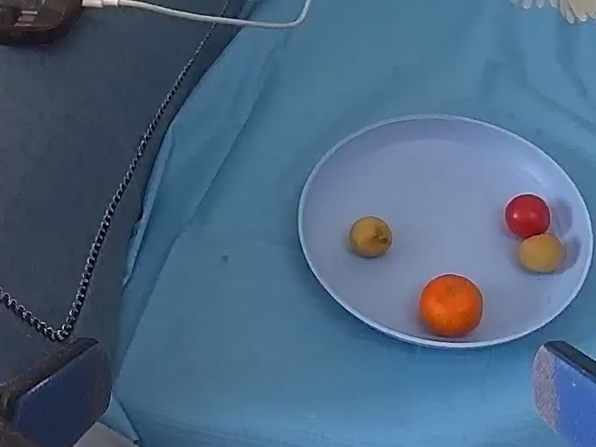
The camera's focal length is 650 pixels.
> If the camera wanted to lean toward the red fruit at (526, 213), which way would it lean, right or left?
Right
> The red fruit at (526, 213) lands on which side, right or left, if the image is flipped top-to-bottom?
Right
